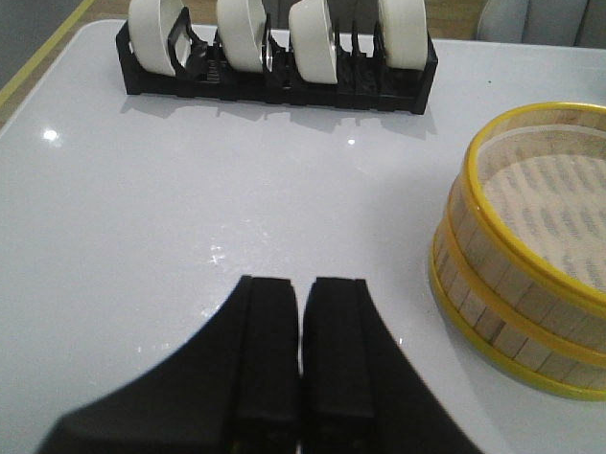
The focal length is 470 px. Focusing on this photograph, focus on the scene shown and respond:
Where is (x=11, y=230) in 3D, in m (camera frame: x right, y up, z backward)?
(-0.284, -0.003, -0.462)

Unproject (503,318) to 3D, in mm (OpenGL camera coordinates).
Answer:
(150, -68, -358)

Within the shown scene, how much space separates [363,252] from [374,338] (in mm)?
380

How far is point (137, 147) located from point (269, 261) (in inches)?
9.17

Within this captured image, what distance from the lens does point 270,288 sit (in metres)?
0.110

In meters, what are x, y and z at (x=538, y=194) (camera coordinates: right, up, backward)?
(0.197, 0.027, -0.396)

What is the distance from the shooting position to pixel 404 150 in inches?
23.02

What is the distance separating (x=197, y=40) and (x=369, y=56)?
0.266 metres

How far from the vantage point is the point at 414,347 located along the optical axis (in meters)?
0.403

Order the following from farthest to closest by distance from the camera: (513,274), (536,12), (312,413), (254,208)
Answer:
(536,12)
(254,208)
(513,274)
(312,413)

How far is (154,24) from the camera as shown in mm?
566

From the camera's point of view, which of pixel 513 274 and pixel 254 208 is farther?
pixel 254 208

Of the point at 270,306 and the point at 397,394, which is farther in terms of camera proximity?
the point at 270,306

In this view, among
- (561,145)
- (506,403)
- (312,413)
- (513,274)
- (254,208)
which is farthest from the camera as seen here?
(254,208)

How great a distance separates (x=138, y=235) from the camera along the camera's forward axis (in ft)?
1.536

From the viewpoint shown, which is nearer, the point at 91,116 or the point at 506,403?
the point at 506,403

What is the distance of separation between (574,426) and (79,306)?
40.9 centimetres

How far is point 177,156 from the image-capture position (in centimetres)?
55.2

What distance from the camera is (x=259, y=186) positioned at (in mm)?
527

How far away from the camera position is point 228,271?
1.460 feet

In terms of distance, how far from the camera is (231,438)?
0.072m

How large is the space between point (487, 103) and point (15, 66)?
231.9 cm

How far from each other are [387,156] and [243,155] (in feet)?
0.581
